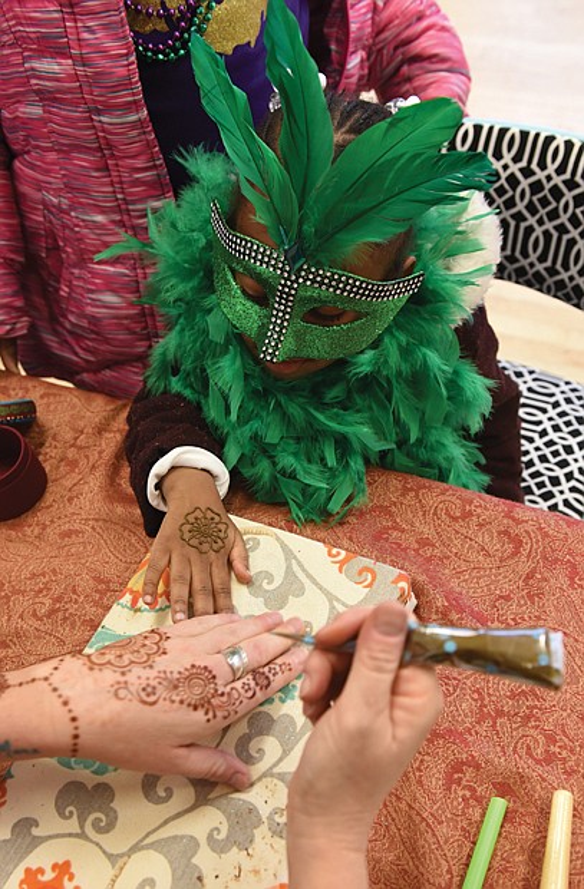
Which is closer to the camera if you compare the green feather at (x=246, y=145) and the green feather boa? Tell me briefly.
Going with the green feather.
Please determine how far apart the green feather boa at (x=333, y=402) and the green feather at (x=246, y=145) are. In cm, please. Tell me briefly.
About 22.8 cm, straight-line.
